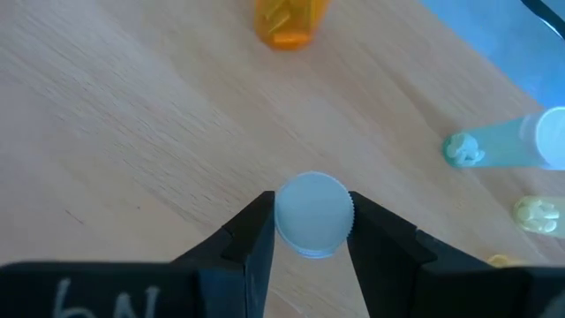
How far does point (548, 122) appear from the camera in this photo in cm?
11.6

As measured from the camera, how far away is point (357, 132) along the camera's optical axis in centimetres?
16.7

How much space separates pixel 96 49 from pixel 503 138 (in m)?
0.215

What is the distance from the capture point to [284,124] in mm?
164

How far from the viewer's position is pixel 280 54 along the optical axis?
16.6cm

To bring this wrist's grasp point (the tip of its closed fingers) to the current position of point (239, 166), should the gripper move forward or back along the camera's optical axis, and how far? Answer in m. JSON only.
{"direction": "forward", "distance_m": 0.051}

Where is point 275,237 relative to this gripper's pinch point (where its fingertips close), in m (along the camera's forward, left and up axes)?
(0.050, 0.013, -0.025)

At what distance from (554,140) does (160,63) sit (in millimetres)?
191

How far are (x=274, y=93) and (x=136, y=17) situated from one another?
8.9cm

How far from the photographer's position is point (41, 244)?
0.495ft

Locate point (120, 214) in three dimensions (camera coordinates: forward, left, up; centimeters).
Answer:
(15.4, 8.6, -3.0)

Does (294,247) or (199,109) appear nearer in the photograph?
(294,247)

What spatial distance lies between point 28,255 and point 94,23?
0.428ft

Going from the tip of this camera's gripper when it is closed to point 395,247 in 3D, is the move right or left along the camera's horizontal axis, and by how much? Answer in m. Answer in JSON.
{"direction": "right", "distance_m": 0.017}

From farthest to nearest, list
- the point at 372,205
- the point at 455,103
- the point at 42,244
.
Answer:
the point at 455,103 → the point at 42,244 → the point at 372,205

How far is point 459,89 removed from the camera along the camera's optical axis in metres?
0.173

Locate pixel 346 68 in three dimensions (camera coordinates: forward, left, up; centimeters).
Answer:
(16.8, -3.9, 5.3)

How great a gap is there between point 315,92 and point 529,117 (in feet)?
0.325

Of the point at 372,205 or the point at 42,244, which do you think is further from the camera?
the point at 42,244

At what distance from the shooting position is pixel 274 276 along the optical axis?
0.159m

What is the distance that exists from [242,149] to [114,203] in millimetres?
75

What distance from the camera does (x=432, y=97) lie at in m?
0.171

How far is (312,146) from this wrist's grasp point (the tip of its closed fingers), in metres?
0.061

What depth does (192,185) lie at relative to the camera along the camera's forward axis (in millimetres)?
157

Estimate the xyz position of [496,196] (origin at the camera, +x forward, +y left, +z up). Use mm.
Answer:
(173, -132, -23)

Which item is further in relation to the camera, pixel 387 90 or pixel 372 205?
pixel 387 90

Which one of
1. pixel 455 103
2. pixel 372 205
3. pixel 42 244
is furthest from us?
pixel 455 103
